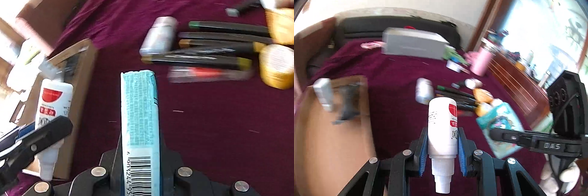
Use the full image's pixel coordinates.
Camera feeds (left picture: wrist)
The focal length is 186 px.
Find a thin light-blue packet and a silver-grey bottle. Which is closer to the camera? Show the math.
Thin light-blue packet: at (140, 127), depth ≈ 8.2 cm
Silver-grey bottle: at (160, 34), depth ≈ 28.2 cm
Compare the depths: 8.2 < 28.2
Closer: thin light-blue packet
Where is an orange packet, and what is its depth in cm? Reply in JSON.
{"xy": [291, 26], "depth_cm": 17.0}
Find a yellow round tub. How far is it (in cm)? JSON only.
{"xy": [280, 67], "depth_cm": 14.9}
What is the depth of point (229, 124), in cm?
18.5
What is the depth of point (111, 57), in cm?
37.0
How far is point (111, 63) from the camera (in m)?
0.36
